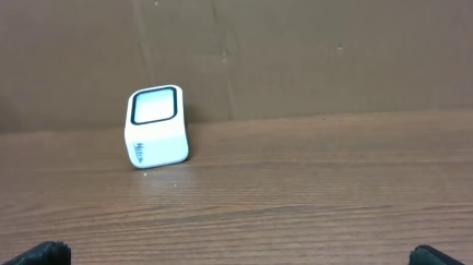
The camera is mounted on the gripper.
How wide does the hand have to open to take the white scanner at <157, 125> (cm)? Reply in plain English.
For the white scanner at <157, 125>, the width is 9.3 cm.
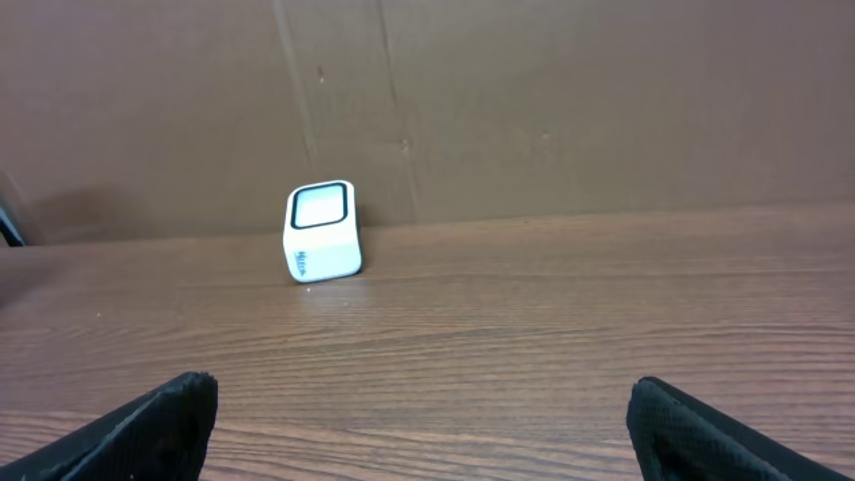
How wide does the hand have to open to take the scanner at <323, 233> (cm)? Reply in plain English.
For the scanner at <323, 233>, the width is 9.5 cm.
